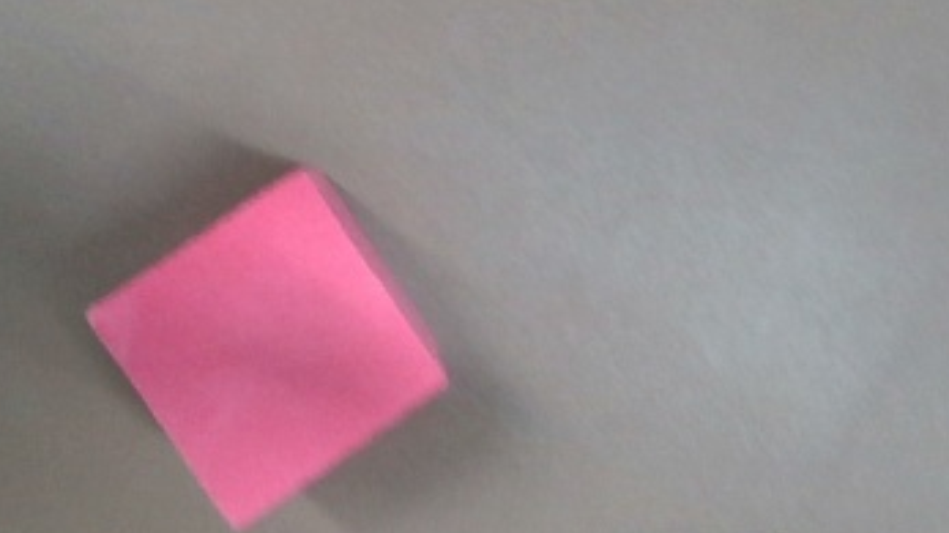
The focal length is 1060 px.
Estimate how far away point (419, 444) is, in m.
0.301
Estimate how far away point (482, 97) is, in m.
0.303
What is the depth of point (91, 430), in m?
0.291
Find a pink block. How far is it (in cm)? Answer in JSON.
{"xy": [272, 345], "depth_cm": 23.7}
